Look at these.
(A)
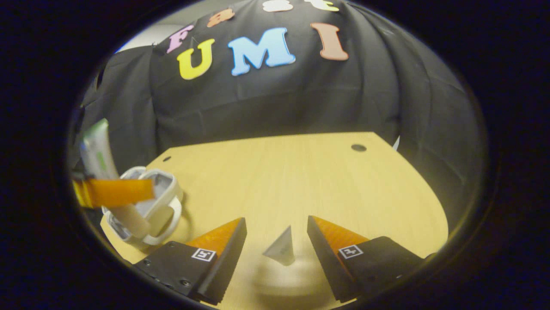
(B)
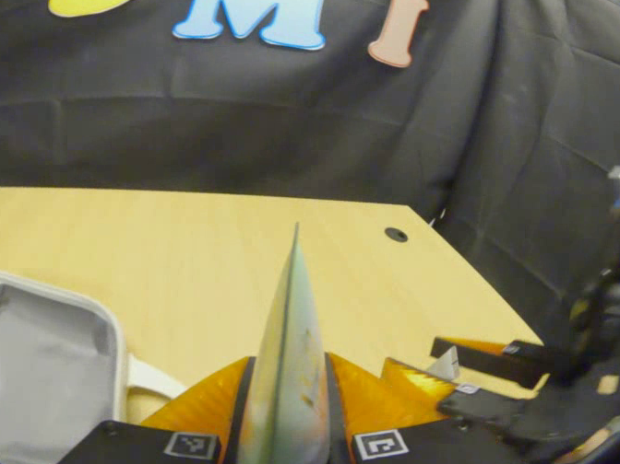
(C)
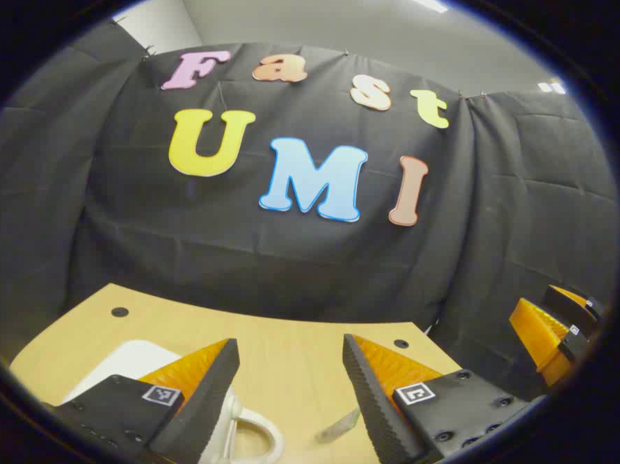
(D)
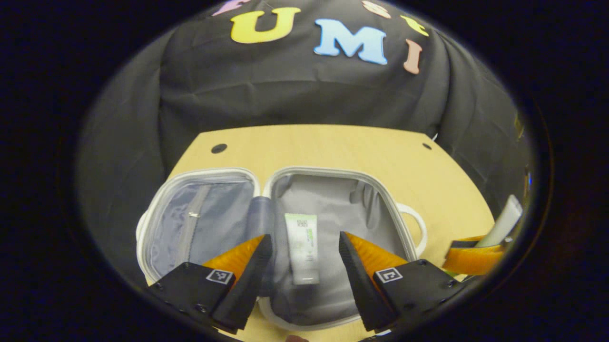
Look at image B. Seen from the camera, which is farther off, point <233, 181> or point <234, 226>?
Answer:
Point <233, 181> is further.
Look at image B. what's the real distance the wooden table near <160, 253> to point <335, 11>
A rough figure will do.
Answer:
Estimated: 88 centimeters.
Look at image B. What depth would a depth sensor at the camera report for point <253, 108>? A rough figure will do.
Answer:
Roughly 75 centimeters.
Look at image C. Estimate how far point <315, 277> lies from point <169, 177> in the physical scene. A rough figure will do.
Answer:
It comes to 56 centimeters.
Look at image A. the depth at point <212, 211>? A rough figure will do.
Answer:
Its depth is about 25 centimeters.
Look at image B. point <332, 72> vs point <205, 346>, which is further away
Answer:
Point <332, 72> is deeper.
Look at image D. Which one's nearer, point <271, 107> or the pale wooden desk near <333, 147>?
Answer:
The pale wooden desk near <333, 147>, it seems.
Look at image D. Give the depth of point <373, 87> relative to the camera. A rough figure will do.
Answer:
It's roughly 65 centimeters from the lens.
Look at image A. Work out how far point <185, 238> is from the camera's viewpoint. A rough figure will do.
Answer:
18 centimeters.
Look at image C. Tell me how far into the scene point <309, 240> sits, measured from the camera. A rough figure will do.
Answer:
It's 63 centimeters away.
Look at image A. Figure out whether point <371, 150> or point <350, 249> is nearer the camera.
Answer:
Point <350, 249> is closer to the camera.
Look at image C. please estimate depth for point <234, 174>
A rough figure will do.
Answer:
That's 58 centimeters.
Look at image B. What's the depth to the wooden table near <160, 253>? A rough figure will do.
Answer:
Estimated at 44 centimeters.
